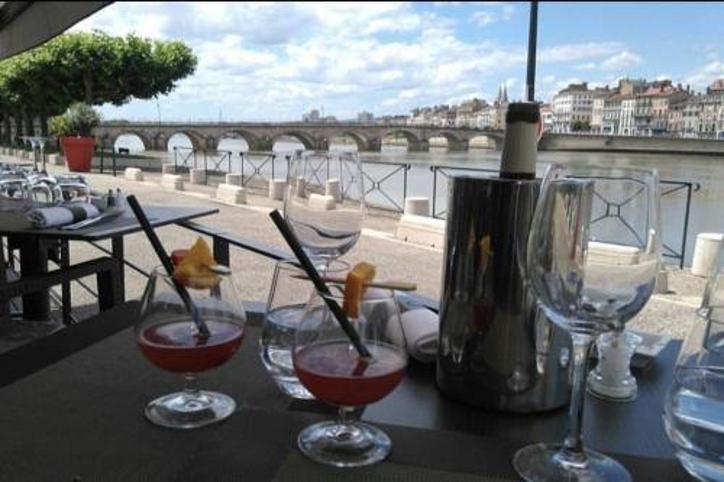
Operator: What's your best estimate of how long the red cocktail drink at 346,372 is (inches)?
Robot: Best guess, 3.1 inches.
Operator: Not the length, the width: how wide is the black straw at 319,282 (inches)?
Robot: It's about 0.3 inches across.
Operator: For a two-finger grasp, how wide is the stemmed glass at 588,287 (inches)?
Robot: It measures about 3.5 inches.
